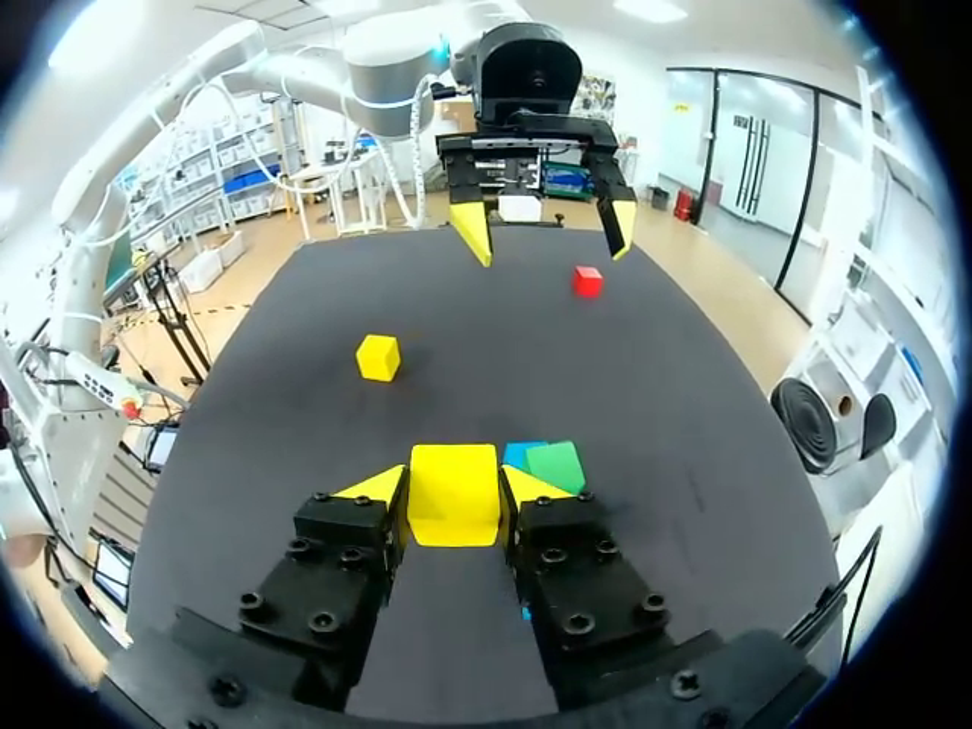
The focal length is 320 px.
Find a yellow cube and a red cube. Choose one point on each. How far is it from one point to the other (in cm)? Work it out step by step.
Yellow cube: pixel (380, 357), depth: about 28.0 cm
Red cube: pixel (588, 280), depth: about 38.8 cm
Offset across the image: about 25.5 cm
Depth offset = 38.8 - 28.0 = 10.8 cm
Straight-line distance = sqrt(offset across the image^2 + depth offset^2) = sqrt(25.5^2 + 10.8^2) = 27.7 cm
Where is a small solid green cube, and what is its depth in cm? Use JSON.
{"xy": [555, 463], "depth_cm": 16.8}
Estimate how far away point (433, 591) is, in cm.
16.0
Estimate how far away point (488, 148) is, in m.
0.200
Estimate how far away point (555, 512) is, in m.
0.073
